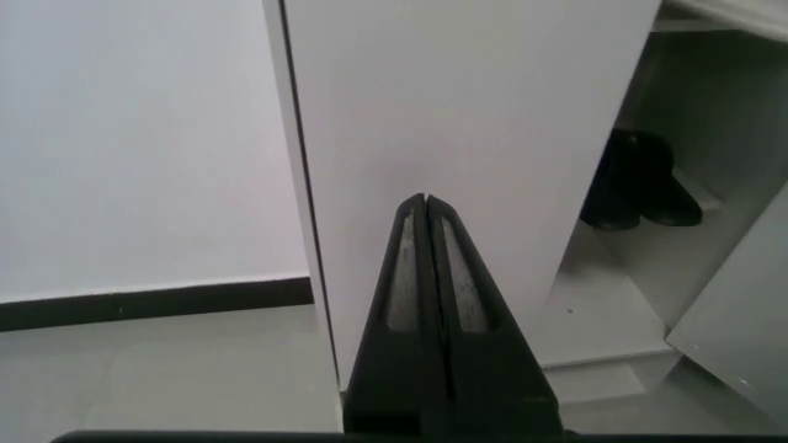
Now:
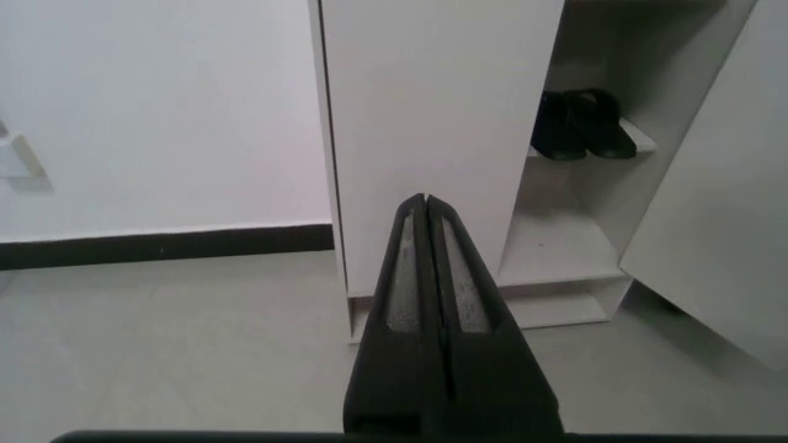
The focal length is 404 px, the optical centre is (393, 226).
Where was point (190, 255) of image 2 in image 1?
[154, 314]
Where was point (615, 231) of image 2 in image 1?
[660, 297]
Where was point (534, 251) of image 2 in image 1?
[563, 320]
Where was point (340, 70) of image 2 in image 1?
[314, 139]
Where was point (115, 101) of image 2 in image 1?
[45, 146]
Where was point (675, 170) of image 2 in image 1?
[755, 241]
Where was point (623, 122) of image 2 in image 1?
[677, 172]
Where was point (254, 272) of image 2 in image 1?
[228, 335]
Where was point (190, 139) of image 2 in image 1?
[144, 188]
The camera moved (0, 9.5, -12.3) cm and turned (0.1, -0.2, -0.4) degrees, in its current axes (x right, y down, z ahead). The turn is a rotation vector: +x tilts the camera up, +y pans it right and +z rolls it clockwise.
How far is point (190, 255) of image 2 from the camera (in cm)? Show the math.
In image 1: (154, 314)
Lens distortion: small
Without the rotation = (154, 314) rotated by (-0.1, 0.2, 0.4) degrees = (155, 313)
Parallax in y = 313 - 255 = 58 px
Pixels from centre = 313 - 226 = 87 px
Depth = (focal length * move down - pixels from centre * move ahead) / parallax = (404 * 9.5 - 87 * (-12.3)) / 58 = (3838 - (-1070.1)) / 58 = 4908.1 / 58 = 84.6 cm
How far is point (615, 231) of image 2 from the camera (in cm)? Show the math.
In image 1: (660, 297)
Lens distortion: small
Without the rotation = (660, 297) rotated by (-0.1, 0.2, 0.4) degrees = (662, 300)
Parallax in y = 300 - 231 = 69 px
Pixels from centre = 300 - 226 = 74 px
Depth = (focal length * move down - pixels from centre * move ahead) / parallax = (404 * 9.5 - 74 * (-12.3)) / 69 = (3838 - (-910.2)) / 69 = 4748.2 / 69 = 68.8 cm
